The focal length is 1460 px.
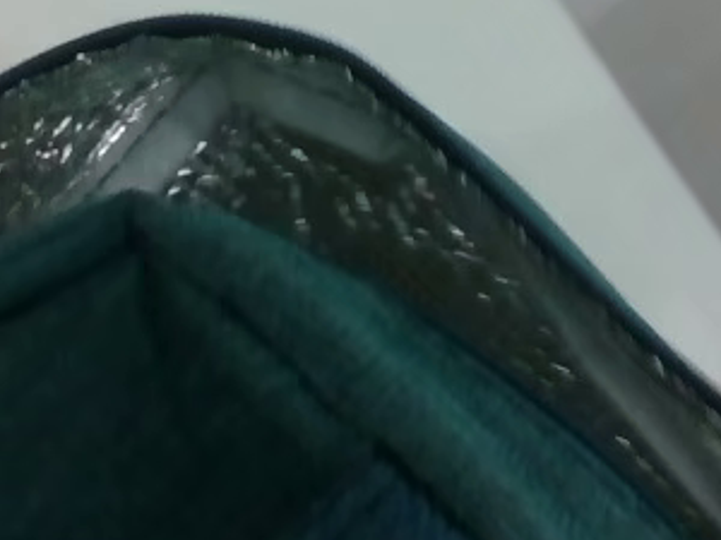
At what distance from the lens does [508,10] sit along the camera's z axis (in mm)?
810

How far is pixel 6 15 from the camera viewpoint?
0.47 m

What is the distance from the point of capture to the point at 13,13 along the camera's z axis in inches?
18.43

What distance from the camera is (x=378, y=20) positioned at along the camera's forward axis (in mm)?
676

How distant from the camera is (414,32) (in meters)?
0.70

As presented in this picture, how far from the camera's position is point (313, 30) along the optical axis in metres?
0.62

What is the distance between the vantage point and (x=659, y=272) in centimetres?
77.2

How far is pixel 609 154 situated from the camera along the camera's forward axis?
0.81m
